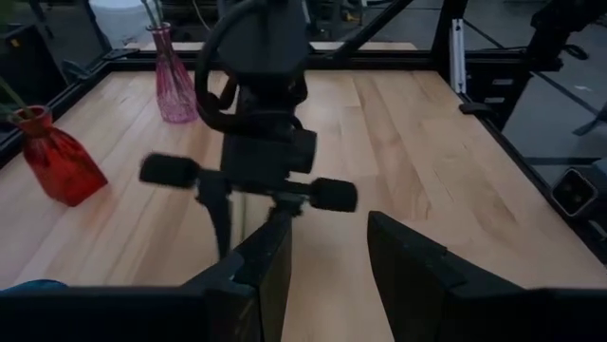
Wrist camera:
### How long is the red vase located at (68, 174) at its longest point (cm)? Return JSON.
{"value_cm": 10.7}

### Work out how far the red vase located at (68, 174) is from the camera's viewpoint. Measure in cm. Return JSON.
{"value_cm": 36.1}

